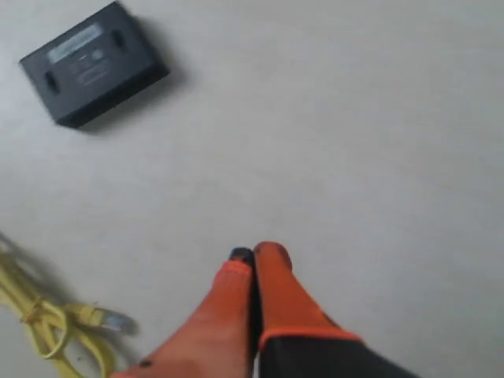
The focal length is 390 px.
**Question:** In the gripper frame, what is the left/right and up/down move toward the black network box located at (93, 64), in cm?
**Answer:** 10.3 centimeters to the left, 5.1 centimeters up.

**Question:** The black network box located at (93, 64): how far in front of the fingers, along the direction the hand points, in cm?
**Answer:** 16.6 centimeters.

